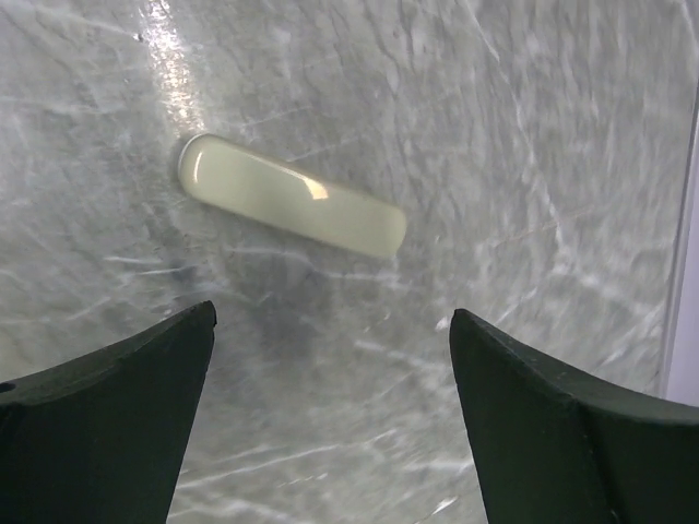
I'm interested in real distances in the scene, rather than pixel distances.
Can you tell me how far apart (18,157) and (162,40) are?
77mm

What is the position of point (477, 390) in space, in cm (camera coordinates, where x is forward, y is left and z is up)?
(11.7, -3.6, -3.4)

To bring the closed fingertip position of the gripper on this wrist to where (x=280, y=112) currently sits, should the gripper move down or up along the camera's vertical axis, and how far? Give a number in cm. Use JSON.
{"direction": "up", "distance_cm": 9.4}

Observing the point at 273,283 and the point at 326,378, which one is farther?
the point at 326,378

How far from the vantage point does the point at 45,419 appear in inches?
2.62

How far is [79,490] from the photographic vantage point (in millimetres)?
76

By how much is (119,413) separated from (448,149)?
0.757 ft

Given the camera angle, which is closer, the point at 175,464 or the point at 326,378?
the point at 175,464

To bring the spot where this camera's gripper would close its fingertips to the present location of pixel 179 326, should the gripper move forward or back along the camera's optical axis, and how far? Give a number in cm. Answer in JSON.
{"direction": "back", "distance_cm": 2.9}

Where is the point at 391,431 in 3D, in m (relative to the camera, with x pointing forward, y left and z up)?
(0.312, -0.032, -0.122)

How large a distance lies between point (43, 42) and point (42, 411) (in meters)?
0.17

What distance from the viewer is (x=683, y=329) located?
1.506ft

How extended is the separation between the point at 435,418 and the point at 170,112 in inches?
10.82

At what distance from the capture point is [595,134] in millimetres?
316

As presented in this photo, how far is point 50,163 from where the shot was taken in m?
0.18

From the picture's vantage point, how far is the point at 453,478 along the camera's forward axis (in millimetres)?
361

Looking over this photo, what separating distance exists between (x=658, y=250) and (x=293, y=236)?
0.36 m

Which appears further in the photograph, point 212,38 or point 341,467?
point 341,467

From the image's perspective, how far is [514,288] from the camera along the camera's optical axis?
32.6 centimetres

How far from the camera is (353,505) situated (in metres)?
0.32

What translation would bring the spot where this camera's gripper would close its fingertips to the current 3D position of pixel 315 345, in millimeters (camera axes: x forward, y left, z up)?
(113, 14, -32)

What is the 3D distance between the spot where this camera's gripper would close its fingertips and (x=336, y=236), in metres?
0.06

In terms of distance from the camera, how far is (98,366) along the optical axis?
0.09 metres

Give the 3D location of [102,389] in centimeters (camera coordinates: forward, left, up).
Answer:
(8.2, 4.8, -2.4)

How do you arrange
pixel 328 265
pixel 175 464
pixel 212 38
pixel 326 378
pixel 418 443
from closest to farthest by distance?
pixel 175 464 < pixel 212 38 < pixel 328 265 < pixel 326 378 < pixel 418 443

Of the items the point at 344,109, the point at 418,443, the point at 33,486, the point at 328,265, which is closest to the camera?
the point at 33,486
